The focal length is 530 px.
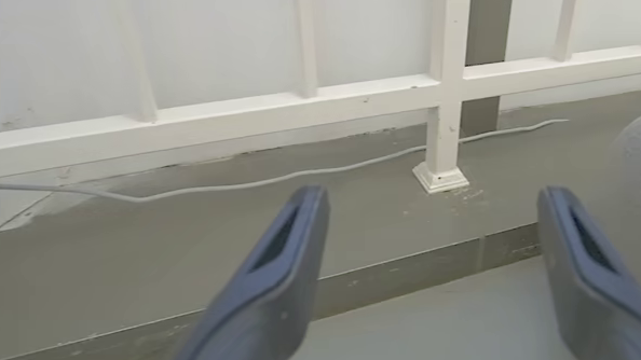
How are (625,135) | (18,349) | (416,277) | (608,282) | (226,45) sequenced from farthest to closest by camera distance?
1. (226,45)
2. (416,277)
3. (18,349)
4. (625,135)
5. (608,282)

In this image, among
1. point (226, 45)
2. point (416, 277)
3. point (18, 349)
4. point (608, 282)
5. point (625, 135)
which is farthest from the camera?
point (226, 45)

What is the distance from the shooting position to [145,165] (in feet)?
3.042

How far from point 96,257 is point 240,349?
0.744m

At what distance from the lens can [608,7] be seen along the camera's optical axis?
1022 mm

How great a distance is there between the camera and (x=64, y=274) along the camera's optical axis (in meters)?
0.735

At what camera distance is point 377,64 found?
985mm

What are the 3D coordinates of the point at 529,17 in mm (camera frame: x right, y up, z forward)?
(413, 327, 991)

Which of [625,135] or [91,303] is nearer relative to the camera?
[625,135]

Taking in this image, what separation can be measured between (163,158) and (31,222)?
21.1cm

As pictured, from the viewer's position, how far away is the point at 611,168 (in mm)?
547

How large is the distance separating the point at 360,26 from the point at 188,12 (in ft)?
0.941

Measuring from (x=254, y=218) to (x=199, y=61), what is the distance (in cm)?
29.1

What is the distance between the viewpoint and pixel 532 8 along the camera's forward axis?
0.982m

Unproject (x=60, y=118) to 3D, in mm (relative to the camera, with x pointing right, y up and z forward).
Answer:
(-405, 99, 899)

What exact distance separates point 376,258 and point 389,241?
1.43 inches

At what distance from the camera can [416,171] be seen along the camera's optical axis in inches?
34.02

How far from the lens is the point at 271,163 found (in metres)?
0.921

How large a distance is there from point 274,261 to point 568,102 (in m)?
1.116

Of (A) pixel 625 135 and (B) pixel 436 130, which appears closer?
(A) pixel 625 135

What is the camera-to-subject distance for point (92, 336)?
0.645 meters

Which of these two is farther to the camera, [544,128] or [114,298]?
[544,128]

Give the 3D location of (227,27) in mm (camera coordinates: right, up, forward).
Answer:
(-149, 250, 885)
